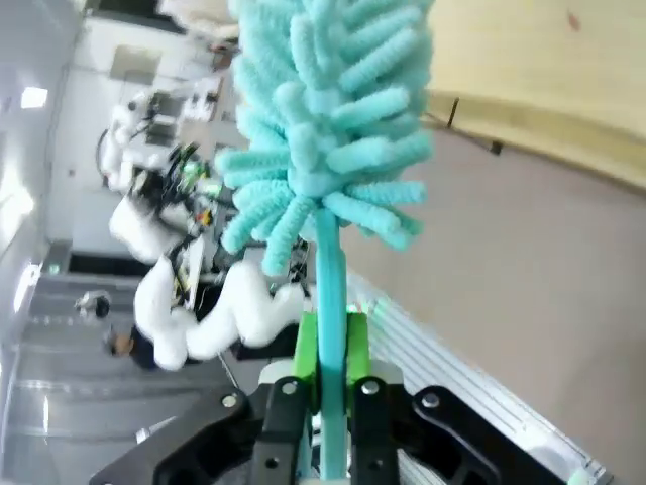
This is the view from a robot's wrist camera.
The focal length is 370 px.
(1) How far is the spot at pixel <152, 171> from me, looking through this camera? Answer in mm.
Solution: The spot at pixel <152, 171> sits about 766 millimeters away.
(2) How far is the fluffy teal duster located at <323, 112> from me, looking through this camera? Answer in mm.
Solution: The fluffy teal duster located at <323, 112> sits about 105 millimeters away.
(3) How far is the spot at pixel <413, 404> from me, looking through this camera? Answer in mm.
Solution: The spot at pixel <413, 404> sits about 94 millimeters away.
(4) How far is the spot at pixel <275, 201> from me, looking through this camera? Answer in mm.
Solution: The spot at pixel <275, 201> sits about 118 millimeters away.
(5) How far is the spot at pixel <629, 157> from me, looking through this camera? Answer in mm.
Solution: The spot at pixel <629, 157> sits about 314 millimeters away.
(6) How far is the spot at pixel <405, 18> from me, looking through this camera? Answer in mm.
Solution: The spot at pixel <405, 18> sits about 100 millimeters away.
